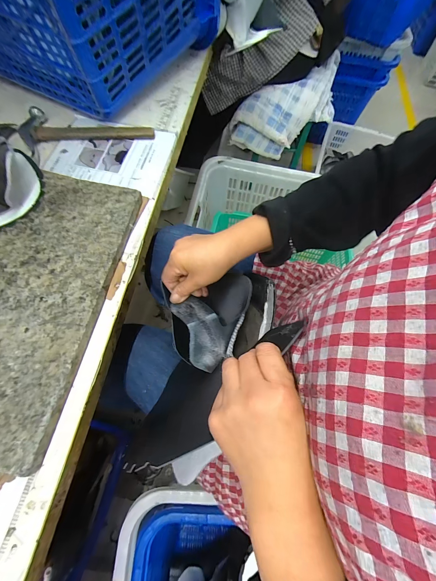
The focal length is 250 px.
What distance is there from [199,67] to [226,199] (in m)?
0.54

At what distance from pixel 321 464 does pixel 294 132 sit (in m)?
1.23

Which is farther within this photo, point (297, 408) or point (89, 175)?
point (89, 175)

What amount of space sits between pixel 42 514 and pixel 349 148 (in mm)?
1895

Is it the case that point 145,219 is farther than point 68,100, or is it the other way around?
point 68,100

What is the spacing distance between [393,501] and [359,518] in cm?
2.7

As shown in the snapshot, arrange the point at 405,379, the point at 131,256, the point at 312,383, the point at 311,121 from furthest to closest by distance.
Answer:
the point at 311,121
the point at 131,256
the point at 312,383
the point at 405,379

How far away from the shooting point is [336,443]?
0.15 meters

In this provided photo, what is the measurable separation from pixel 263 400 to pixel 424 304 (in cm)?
12.6

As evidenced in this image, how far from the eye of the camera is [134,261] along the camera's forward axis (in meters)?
0.39

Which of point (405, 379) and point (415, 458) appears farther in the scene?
point (405, 379)

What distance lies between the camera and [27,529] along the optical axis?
255 mm

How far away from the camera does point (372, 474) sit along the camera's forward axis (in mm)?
128

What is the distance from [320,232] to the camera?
326 mm

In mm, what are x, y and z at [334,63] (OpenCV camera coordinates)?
(494, -968, 1061)

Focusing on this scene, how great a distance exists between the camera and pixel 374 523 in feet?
0.41

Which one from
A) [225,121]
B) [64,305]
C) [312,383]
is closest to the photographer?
[312,383]

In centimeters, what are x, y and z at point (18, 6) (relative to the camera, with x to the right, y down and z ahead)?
(-29.6, -42.1, 37.0)

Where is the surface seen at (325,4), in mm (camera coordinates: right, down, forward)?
(352, -934, 815)

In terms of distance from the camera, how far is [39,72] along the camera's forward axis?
470 mm

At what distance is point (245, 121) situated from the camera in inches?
40.80

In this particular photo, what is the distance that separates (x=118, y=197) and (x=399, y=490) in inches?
17.92

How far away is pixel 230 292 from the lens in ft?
1.17
